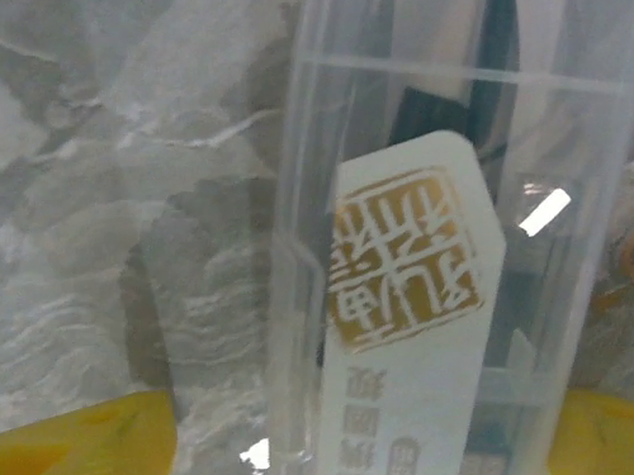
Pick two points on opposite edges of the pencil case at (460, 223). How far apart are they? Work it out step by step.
Physical size ~ 5.0 cm
Endpoints: (276, 199), (602, 243)
Apparent size = sqrt((602 - 276)**2 + (243 - 199)**2) = 329 px
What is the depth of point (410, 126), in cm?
6.9
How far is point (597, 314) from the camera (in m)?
0.082
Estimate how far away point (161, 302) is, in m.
0.084
